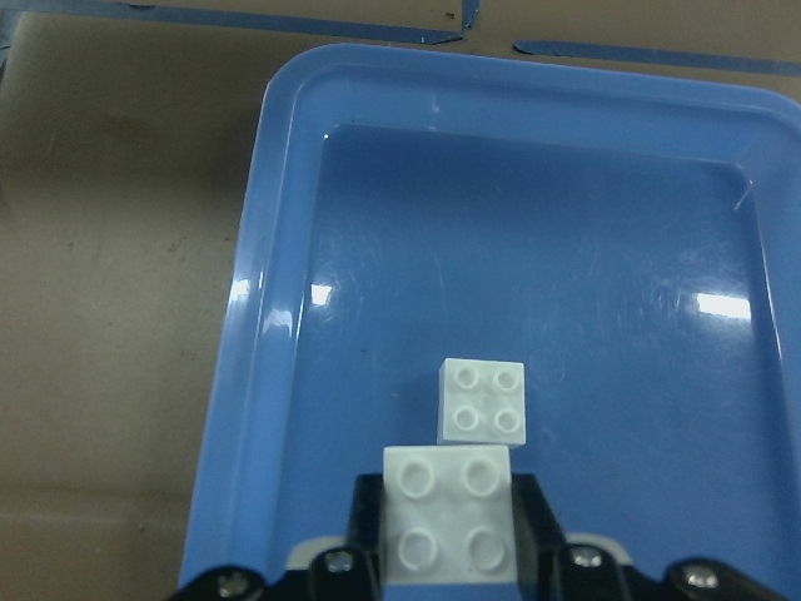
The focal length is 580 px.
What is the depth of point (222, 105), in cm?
28.3
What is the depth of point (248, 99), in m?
0.28
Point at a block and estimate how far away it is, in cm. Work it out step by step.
Pixel: (448, 529)
Opposite edges: (385, 515), (511, 513)
Size in the image = sqrt((511 - 385)**2 + (515 - 513)**2) = 126 px
True size ~ 3.0 cm
Depth = focal length * true size / size in the image = 580 * 3.0 / 126 = 13.8 cm
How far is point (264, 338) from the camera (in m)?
0.23
